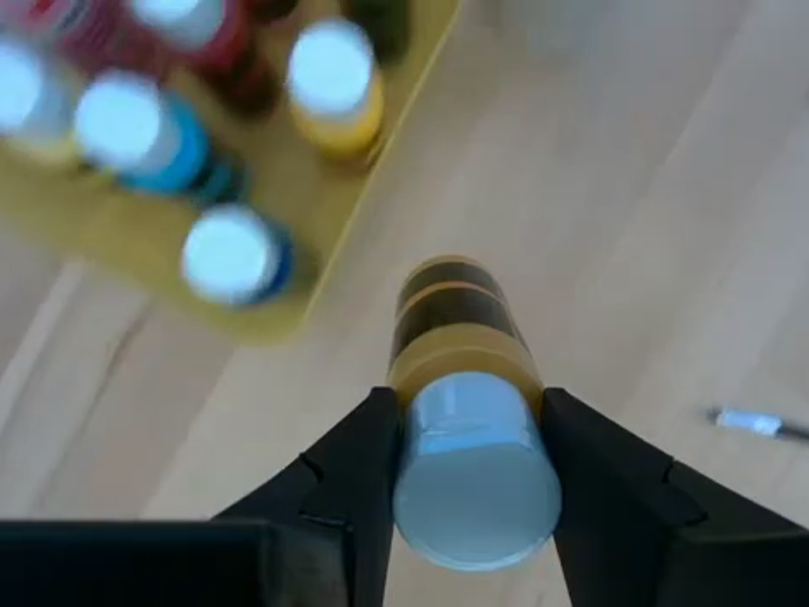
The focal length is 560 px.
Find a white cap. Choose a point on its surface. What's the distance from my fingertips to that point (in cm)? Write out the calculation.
Where the fingertips would meet: pixel (465, 413), depth ~ 11.0 cm
White cap: pixel (480, 490), depth ~ 8.7 cm
Forward = object depth - fingertip depth = 8.7 - 11.0 = -2.3 cm
Right of the fingertips ~ 0.0 cm
Down from the fingertips ~ 0.8 cm
Straight-line distance = sqrt(forward**2 + right**2 + down**2) = sqrt((-2.3)**2 + 0.0**2 + 0.8**2) = 2.4 cm
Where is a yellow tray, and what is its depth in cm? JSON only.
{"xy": [107, 225], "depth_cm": 27.5}
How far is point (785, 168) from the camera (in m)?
0.29
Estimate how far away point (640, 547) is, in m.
0.07
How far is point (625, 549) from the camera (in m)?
0.07
